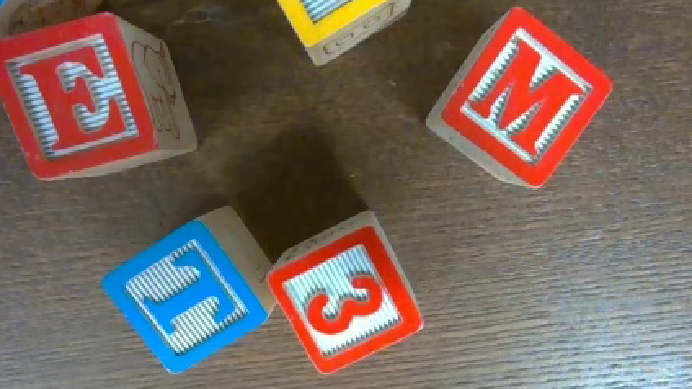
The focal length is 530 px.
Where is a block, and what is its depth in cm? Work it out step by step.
Position in the image: (523, 98)
Opposite edges: (466, 62), (574, 140)
Size in pixels = √((574 - 466)² + (140 - 62)²) = 133 px
True size ≈ 3.1 cm
Depth = focal length · true size / size in pixels = 530 · 3.1 / 133 = 12.4 cm
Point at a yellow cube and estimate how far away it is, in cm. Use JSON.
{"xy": [338, 10], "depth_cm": 11.7}
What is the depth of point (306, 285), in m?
0.13
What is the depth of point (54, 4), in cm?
12.4
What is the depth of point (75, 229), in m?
0.15
